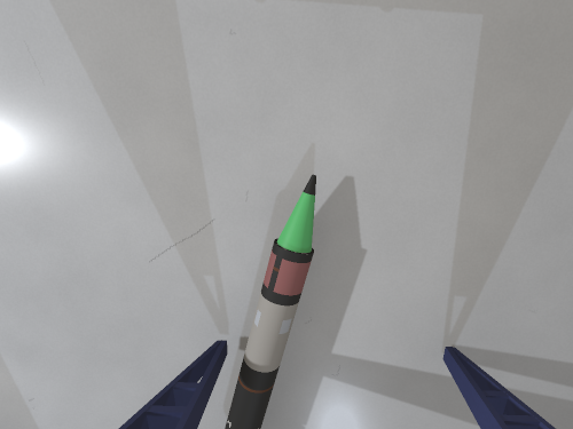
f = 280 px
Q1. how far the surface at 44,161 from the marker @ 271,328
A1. 100 mm

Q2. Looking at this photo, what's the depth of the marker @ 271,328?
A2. 96 mm

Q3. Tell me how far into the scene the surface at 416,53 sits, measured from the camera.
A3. 87 mm

